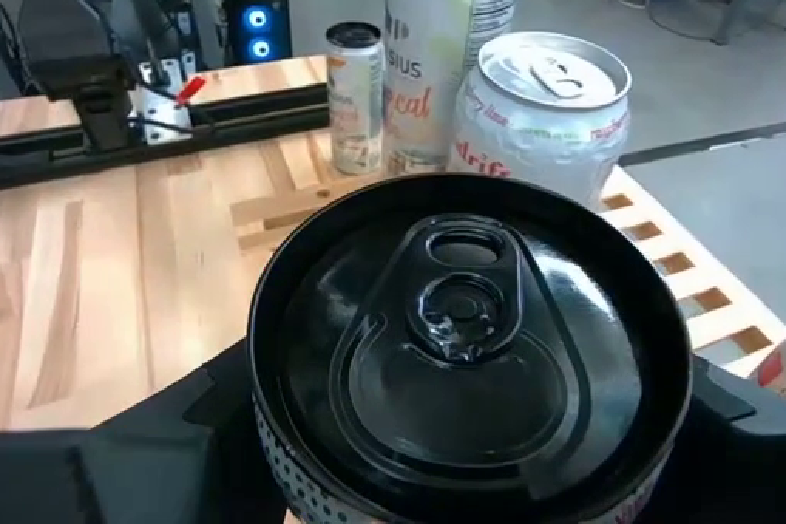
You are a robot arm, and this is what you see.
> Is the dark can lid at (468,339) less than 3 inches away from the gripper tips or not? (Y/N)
Y
